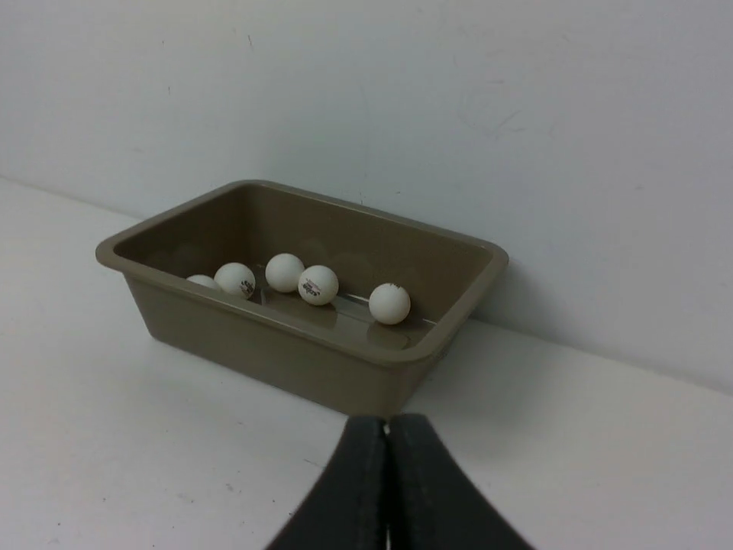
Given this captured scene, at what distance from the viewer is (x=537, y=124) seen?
599mm

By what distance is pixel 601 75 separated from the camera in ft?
1.841

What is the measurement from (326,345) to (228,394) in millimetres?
124

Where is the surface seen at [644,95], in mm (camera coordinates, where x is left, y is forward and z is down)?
(-220, 554, -142)

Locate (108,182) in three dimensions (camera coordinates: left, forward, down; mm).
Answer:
(318, 857, -114)

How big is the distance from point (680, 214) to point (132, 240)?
0.465m

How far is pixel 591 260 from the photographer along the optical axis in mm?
629

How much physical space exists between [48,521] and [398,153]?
1.398 feet

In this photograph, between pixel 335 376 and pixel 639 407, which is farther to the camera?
pixel 639 407

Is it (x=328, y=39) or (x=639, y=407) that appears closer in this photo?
(x=639, y=407)

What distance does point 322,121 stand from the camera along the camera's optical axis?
0.692 m

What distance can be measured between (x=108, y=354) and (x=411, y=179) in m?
0.320

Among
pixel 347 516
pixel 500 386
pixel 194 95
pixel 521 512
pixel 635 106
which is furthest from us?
pixel 194 95

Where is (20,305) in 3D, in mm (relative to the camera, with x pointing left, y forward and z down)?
(327, 657, 29)

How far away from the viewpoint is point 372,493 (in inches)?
3.47

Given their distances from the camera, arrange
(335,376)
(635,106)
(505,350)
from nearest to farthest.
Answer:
(335,376) → (635,106) → (505,350)

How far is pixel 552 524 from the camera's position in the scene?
1.536 feet

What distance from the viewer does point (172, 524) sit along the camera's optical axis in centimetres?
44.5

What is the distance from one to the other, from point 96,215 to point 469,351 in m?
0.492

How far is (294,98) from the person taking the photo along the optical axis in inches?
27.44

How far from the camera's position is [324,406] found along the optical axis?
558 mm

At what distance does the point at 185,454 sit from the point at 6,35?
23.66 inches
